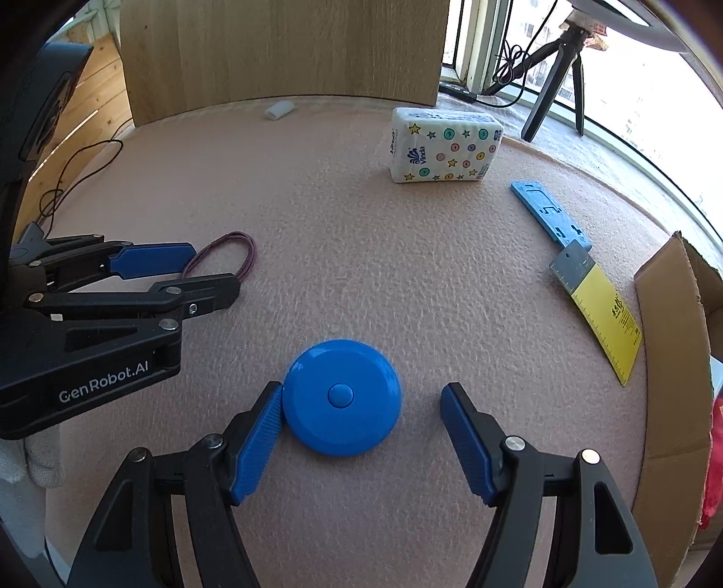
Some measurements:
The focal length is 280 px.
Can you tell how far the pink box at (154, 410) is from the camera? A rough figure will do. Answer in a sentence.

I can't spot any pink box.

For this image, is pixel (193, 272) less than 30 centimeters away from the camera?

yes

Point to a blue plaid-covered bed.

I can't see the blue plaid-covered bed here.

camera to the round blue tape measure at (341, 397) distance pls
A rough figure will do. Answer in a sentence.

In this image, the depth of the round blue tape measure at (341, 397) is roughly 11 centimeters.

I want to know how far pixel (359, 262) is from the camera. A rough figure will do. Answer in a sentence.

The depth at pixel (359, 262) is 15 centimeters.

